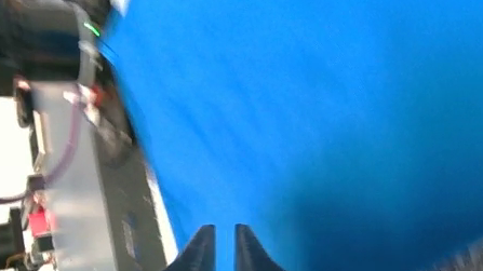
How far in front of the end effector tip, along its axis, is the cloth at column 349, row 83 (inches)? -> About 0.9 in.
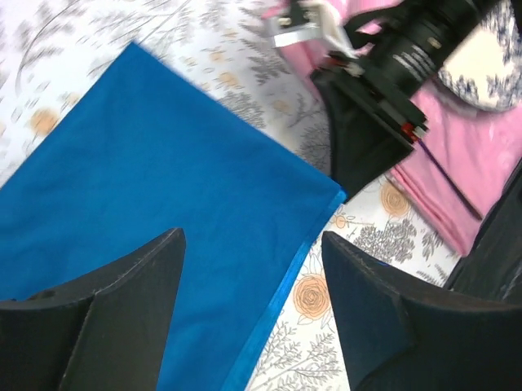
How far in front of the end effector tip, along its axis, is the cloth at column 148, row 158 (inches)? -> About 4.7 in.
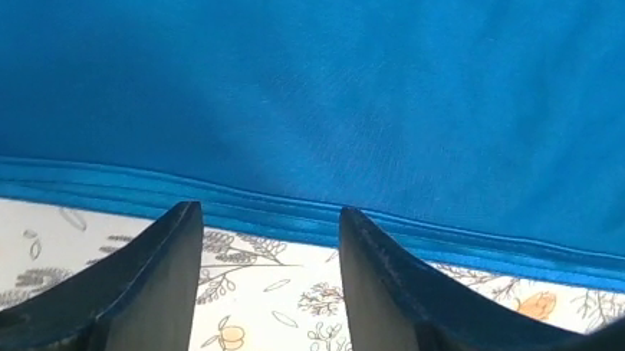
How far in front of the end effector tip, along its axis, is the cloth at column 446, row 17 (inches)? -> About 2.3 in.
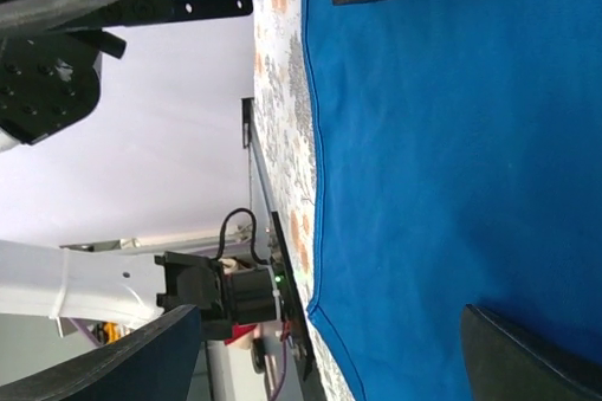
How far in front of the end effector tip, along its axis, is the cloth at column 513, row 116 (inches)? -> About 0.9 in.
